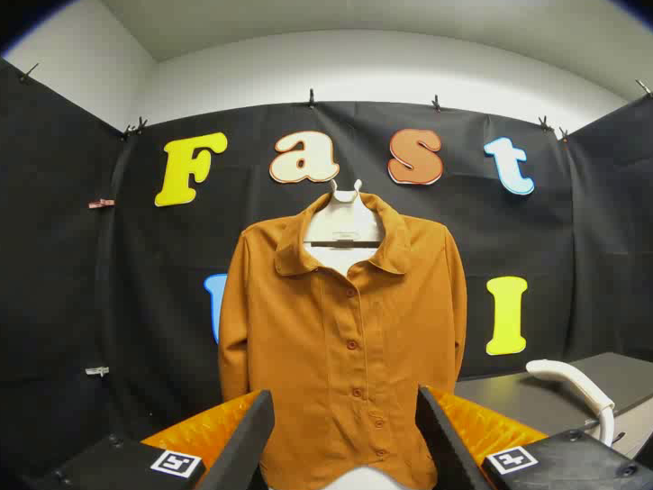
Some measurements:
Q: distance between the surface at column 572, row 399 and the surface at column 268, row 257?
25.9 inches

Q: distance between the surface at column 381, row 255 and the surface at column 110, row 180?
46.8 inches

Q: distance between the surface at column 122, row 212 and the surface at column 533, row 455?
50.7 inches

Which is nearer in depth, the surface at column 110, row 180 or the surface at column 365, row 271?
the surface at column 365, row 271

Tell me the distance from the viewpoint to the surface at column 268, row 257.
20.2 inches

Of the surface at column 533, row 455 and the surface at column 572, row 399, is the latter farther from the camera?
yes

What's the distance to the surface at column 122, row 212 from the camera position?
38.0 inches

How far is the surface at column 381, row 255 from where the picture was taken?
18.7 inches

